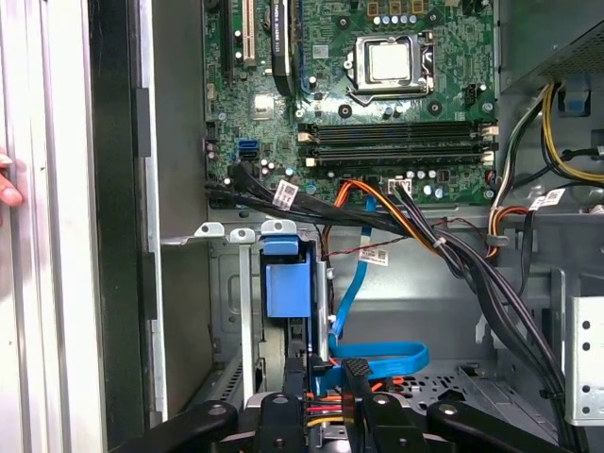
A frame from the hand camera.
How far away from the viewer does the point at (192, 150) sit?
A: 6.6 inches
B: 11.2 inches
B
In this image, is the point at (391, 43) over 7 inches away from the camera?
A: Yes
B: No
A
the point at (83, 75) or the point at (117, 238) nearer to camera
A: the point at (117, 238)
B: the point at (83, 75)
A
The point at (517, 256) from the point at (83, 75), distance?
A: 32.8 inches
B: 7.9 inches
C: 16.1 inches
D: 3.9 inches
C
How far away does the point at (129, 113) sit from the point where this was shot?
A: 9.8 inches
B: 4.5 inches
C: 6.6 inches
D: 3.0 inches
C
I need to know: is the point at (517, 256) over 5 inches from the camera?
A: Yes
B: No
A
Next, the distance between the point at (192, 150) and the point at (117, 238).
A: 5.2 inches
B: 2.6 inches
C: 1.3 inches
A
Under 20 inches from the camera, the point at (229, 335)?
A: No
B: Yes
B
